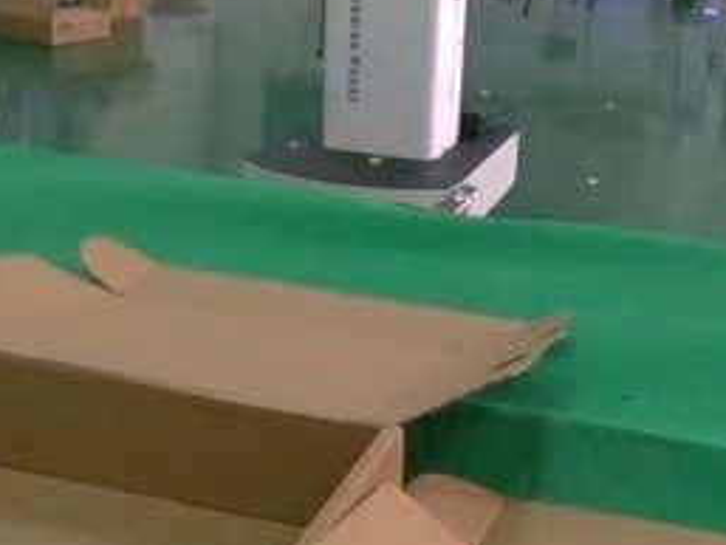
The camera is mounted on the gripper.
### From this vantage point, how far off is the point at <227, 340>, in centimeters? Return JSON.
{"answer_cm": 60.9}

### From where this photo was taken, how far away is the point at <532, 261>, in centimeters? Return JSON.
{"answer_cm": 75.0}

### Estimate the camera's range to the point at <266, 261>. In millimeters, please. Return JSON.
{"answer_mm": 764}

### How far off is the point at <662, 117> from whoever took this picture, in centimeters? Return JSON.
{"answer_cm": 398.5}

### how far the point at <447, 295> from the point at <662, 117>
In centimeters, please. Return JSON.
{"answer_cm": 348.8}

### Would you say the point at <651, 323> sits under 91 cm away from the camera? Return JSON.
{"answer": true}

